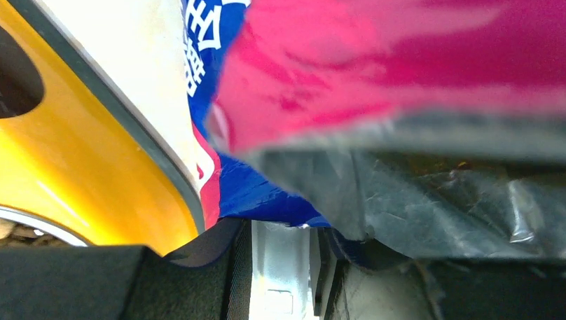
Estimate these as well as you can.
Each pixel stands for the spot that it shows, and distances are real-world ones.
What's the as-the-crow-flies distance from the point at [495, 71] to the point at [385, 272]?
roughly 14.5 centimeters
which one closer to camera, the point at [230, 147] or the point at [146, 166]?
the point at [230, 147]
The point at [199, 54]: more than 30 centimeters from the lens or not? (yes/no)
no
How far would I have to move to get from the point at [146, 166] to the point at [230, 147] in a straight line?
roughly 5.6 centimeters
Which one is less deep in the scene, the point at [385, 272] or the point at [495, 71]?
the point at [385, 272]
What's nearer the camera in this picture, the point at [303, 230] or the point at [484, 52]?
the point at [303, 230]
